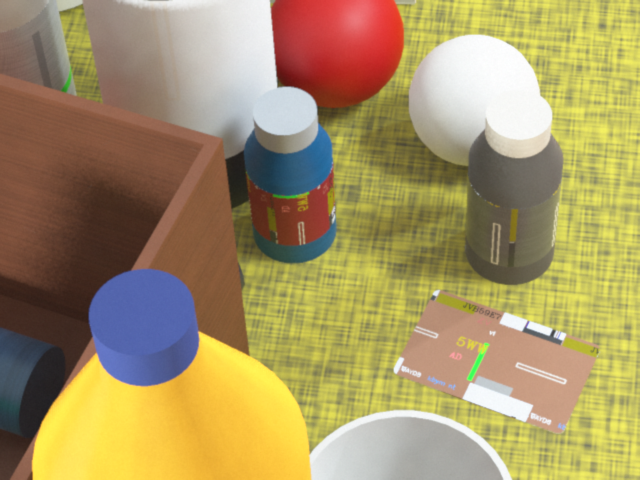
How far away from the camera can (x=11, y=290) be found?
902 mm

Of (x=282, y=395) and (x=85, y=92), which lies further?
(x=85, y=92)

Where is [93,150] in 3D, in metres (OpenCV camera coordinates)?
(-0.096, -0.038, 0.779)

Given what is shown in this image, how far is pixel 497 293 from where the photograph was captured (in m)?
0.90

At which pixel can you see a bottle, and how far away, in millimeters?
(513,190), 847 millimeters

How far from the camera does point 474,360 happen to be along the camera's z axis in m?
0.88

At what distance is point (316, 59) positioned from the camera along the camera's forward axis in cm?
92.8

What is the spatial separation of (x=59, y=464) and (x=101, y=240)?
0.28 m

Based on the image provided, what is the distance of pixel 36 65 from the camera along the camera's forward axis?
92.1 cm

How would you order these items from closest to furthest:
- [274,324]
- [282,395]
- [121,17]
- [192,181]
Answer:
[282,395], [192,181], [121,17], [274,324]

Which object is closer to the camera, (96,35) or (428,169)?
(96,35)

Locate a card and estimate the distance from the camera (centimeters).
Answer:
(498, 361), 87.6 centimeters

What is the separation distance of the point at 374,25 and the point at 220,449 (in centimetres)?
42.4

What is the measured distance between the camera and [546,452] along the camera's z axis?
2.775 ft

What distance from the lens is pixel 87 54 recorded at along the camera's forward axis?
3.315 ft

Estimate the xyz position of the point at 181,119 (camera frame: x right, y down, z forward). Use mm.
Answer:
(-66, -58, 879)

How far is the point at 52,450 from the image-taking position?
22.32 inches

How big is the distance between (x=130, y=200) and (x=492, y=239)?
0.607 feet

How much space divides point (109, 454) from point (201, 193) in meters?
0.21
